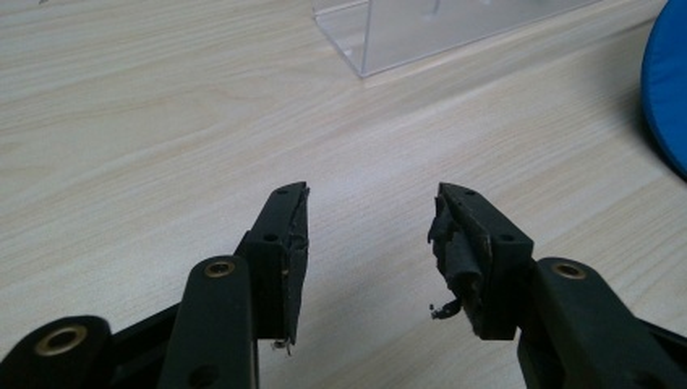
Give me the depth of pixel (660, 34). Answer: Looks like 6.9 inches.
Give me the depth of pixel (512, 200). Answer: Looks like 6.3 inches.
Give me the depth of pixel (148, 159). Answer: Looks like 6.4 inches.
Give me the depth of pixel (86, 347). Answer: Looks like 2.1 inches.
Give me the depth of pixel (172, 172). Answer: Looks like 6.3 inches.
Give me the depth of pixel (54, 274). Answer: Looks like 5.3 inches.
